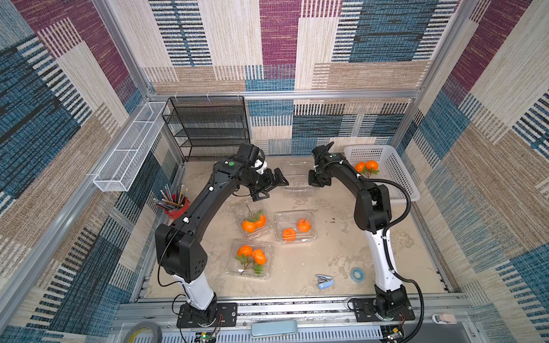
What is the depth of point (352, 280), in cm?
81.3
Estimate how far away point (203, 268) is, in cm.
51.6
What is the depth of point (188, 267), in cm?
46.0
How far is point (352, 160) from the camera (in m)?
1.176
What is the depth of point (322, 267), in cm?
85.5
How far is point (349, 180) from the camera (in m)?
0.705
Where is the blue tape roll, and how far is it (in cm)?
(357, 275), 83.0 cm
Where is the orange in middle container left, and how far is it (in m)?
(289, 234), 0.888 m
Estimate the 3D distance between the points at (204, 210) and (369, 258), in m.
0.698
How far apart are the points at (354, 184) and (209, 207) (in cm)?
44.1
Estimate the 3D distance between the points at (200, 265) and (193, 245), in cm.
8.3
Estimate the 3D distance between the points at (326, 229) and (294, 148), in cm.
50.7
